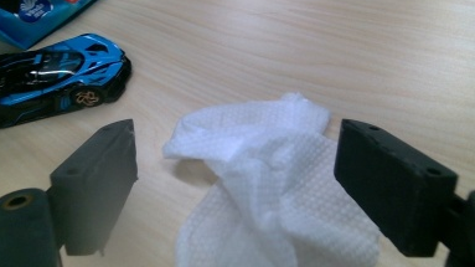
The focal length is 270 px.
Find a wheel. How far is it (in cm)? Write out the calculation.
Location: (87, 96)
Endpoints: (71, 96), (102, 96)
Size in the image = 102 − 71 = 31 px
True size ≈ 2.3 cm
Distance from the camera = focal length × true size ÷ size in the image = 270 × 2.3 ÷ 31 = 20.0 cm
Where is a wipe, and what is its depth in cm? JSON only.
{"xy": [277, 217], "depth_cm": 11.7}
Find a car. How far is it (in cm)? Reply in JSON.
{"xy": [14, 90], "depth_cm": 20.5}
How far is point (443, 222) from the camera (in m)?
0.07
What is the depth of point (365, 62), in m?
0.20
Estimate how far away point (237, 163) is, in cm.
13.2
